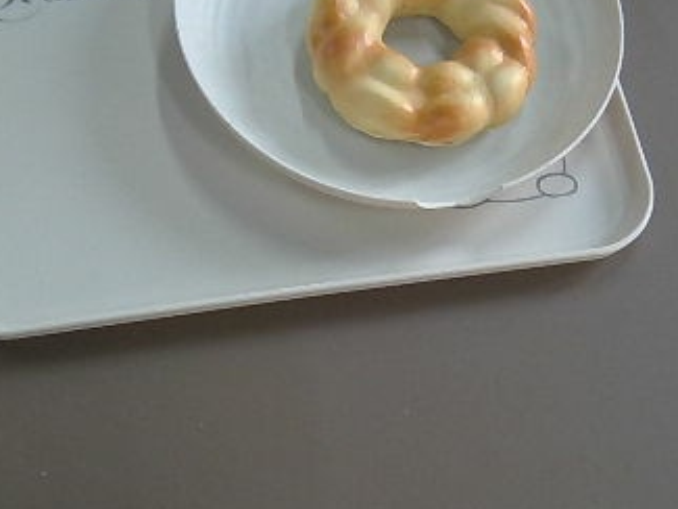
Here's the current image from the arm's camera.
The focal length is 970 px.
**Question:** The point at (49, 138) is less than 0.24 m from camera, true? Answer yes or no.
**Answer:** No

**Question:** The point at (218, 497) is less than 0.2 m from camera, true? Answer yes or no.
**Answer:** No

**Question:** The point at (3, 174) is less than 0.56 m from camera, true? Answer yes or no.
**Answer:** Yes

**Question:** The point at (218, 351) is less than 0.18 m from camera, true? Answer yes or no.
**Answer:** No

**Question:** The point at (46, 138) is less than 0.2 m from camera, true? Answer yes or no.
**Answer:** No

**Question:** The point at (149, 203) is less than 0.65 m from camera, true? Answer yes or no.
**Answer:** Yes

